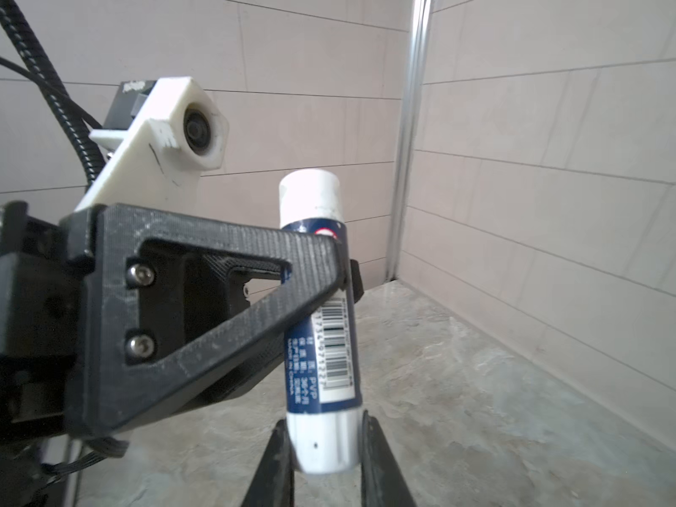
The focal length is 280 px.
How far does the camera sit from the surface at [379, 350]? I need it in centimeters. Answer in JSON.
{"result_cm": 56.5}
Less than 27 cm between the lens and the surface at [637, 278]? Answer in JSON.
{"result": false}
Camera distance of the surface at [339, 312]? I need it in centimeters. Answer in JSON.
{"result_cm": 8.8}
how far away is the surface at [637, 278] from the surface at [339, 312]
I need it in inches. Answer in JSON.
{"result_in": 22.3}
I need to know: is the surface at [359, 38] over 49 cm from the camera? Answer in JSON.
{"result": true}
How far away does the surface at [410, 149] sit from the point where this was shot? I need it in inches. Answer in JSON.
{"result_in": 29.4}
